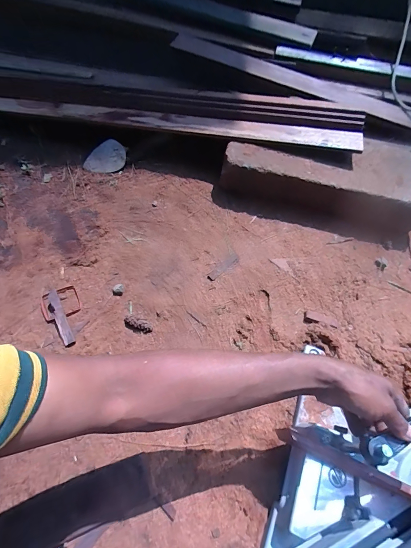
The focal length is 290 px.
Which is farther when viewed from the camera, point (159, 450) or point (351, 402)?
point (159, 450)

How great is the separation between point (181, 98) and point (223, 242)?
15.10 inches

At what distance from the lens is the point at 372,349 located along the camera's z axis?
58.8cm

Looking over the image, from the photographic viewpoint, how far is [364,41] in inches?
34.25

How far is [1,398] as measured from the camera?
0.210 metres

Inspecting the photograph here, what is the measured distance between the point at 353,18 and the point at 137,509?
138.8 centimetres

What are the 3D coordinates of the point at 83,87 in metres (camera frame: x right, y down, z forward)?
(-0.317, -0.486, 0.768)

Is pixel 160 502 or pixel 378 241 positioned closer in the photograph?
pixel 160 502

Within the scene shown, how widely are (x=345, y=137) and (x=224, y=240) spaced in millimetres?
380

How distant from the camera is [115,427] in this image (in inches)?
11.78

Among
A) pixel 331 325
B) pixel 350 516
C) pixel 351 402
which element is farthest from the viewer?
pixel 331 325

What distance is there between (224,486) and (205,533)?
0.214 feet

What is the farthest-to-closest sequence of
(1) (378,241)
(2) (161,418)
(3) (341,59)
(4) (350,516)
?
(3) (341,59) → (1) (378,241) → (4) (350,516) → (2) (161,418)

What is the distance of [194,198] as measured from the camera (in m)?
0.764

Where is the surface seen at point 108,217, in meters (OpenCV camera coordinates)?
(-0.238, -0.137, 0.720)

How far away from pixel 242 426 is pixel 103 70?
928mm

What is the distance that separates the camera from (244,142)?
2.387 feet

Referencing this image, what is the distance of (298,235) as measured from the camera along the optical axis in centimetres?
72.3

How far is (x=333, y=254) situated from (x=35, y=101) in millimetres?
845

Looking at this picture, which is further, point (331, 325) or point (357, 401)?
point (331, 325)

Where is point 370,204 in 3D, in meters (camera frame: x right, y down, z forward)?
(0.385, -0.163, 0.687)

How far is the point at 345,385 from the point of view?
1.105ft

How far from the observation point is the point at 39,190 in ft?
2.424
